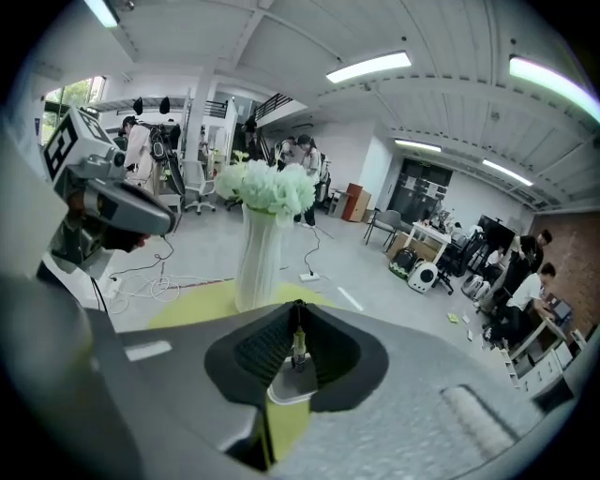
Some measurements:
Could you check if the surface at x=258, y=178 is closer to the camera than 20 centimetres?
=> Yep.
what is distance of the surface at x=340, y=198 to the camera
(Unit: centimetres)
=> 344.7 centimetres.
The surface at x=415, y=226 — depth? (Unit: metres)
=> 1.707 metres.
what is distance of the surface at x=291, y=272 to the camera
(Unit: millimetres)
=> 1414 millimetres.
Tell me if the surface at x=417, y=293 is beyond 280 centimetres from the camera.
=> Nope.
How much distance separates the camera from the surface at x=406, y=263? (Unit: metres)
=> 1.655 metres.
